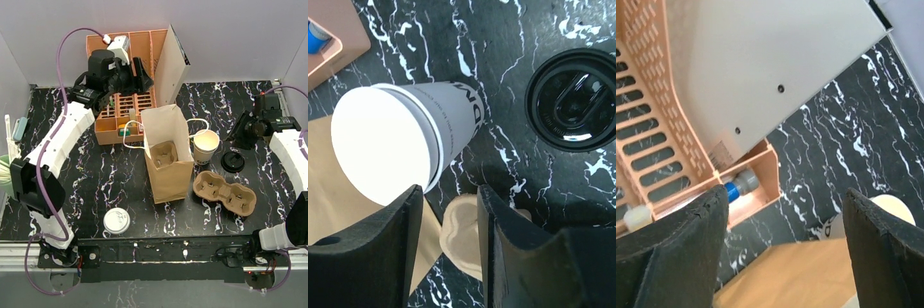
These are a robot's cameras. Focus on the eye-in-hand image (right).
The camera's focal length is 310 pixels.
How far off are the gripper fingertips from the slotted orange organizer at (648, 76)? Roughly 34.8 centimetres.
